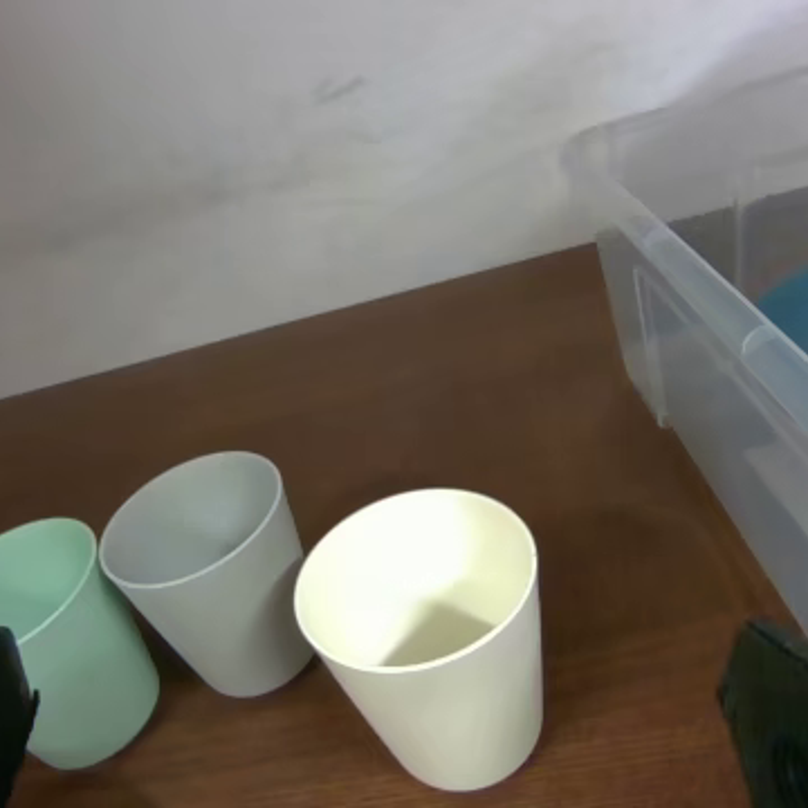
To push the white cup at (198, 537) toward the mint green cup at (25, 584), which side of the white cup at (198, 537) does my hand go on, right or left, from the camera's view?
right
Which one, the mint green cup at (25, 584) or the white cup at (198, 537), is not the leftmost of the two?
the white cup
